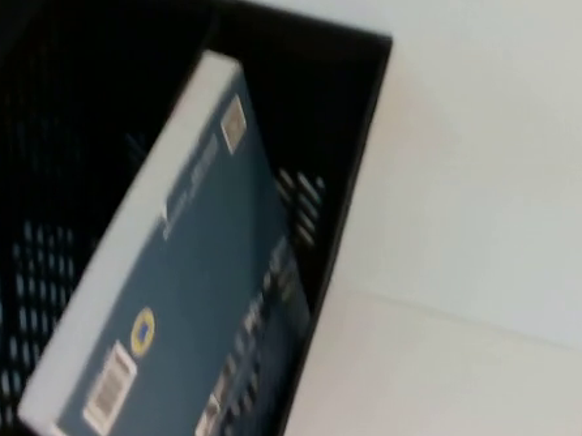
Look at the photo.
<question>Using depth, how far is the surface at column 525, row 287 from the surface at column 544, row 317?</question>
<answer>Close to 3.6 cm.</answer>
<question>Using depth, how far is the surface at column 406, row 411 from the surface at column 499, row 213?</question>
<answer>Close to 14.6 cm.</answer>
<question>Using depth, how far is the surface at column 419, row 427 from the surface at column 382, row 243?</question>
<answer>Close to 12.6 cm.</answer>
<question>Which is farther from the spot the photo was taken from, the surface at column 529, row 115 or the surface at column 382, row 243?</question>
<answer>It's the surface at column 382, row 243.</answer>
<question>How much distance separates the camera from the surface at column 406, row 411?</question>
<answer>52.3 cm from the camera.</answer>
<question>Tell me how far into the scene the surface at column 525, row 287 sits, measured from the camera.</question>
<answer>It's roughly 54.1 cm from the lens.</answer>
<question>Compute the depth of the surface at column 419, row 427 in camera coordinates.</question>
<answer>I'd say 51.7 cm.</answer>
<question>Give me the range from the camera to the surface at column 499, row 213.</question>
<answer>The surface at column 499, row 213 sits about 49.3 cm away.</answer>
